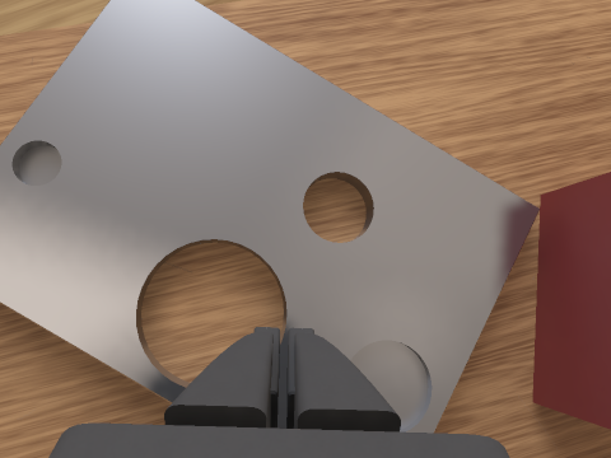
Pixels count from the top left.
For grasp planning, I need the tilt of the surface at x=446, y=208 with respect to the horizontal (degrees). approx. 0 deg
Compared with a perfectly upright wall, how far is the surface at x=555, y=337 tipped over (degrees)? approx. 0 deg
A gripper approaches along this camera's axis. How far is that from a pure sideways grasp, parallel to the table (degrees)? approx. 77 deg
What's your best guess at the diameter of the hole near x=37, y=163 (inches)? approx. 0.6 inches
